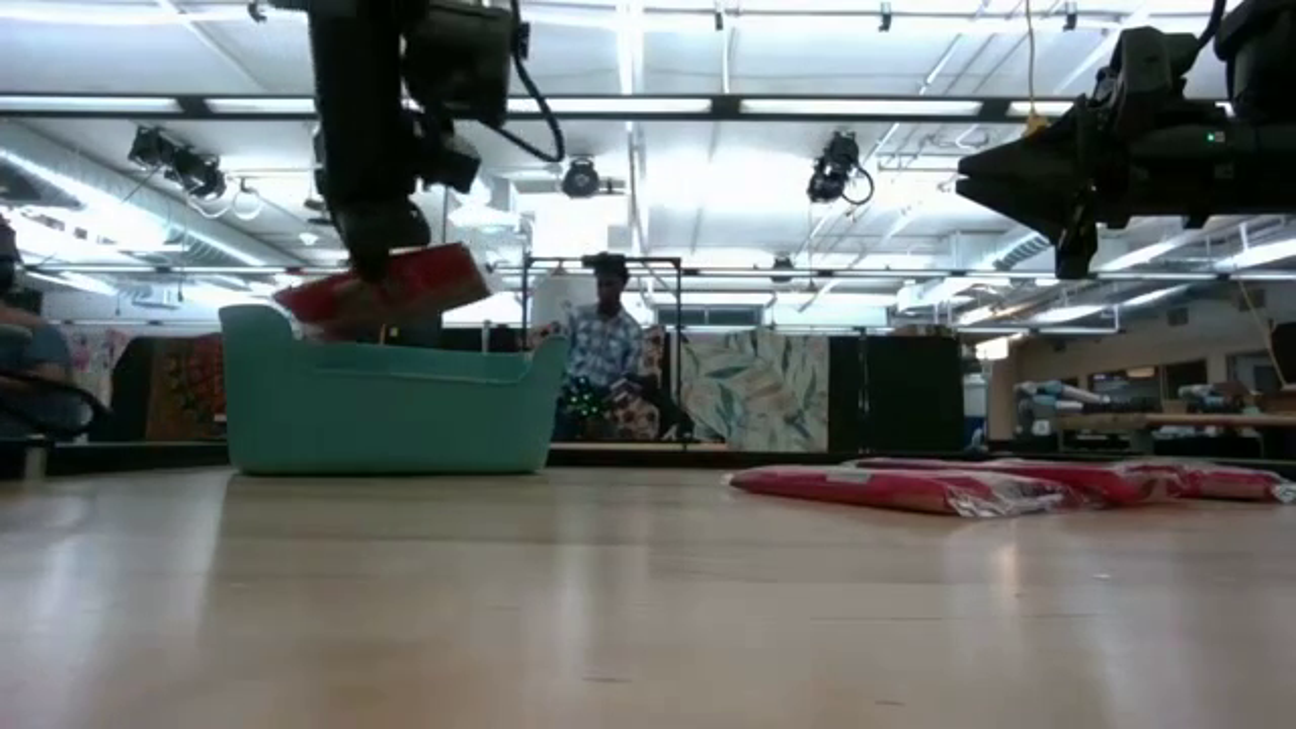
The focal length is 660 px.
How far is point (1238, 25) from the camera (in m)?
0.41
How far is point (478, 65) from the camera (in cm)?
44.0
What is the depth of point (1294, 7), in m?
0.39
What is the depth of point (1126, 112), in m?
0.35
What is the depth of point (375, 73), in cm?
43.9
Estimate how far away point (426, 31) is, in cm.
43.0
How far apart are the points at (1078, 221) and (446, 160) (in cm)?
46.5
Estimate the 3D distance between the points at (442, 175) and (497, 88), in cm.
8.8
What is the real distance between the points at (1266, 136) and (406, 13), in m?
0.54
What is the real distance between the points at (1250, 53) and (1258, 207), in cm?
9.5
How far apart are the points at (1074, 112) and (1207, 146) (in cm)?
7.4
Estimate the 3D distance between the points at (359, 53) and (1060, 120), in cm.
45.3
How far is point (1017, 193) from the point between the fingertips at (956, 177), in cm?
4.3
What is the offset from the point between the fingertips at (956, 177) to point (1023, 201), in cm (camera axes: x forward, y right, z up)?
-0.8, 4.3, -1.9
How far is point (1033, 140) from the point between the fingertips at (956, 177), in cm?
5.1
